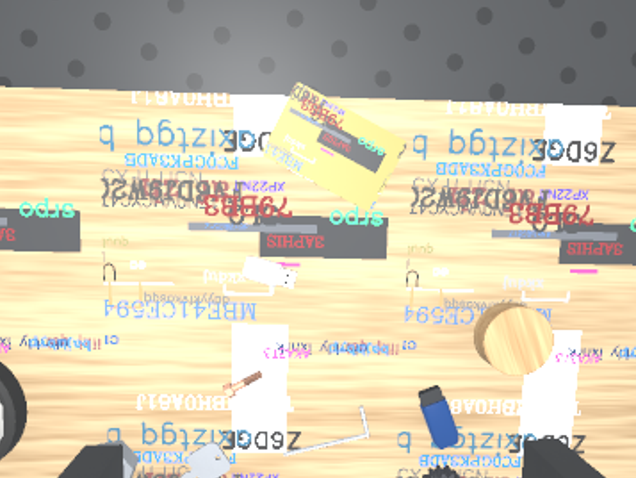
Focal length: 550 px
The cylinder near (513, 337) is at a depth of 14.7 in.
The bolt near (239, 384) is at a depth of 15.0 in.
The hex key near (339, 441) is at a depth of 15.4 in.
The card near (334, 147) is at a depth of 15.1 in.
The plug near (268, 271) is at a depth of 14.9 in.
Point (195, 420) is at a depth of 15.3 in.
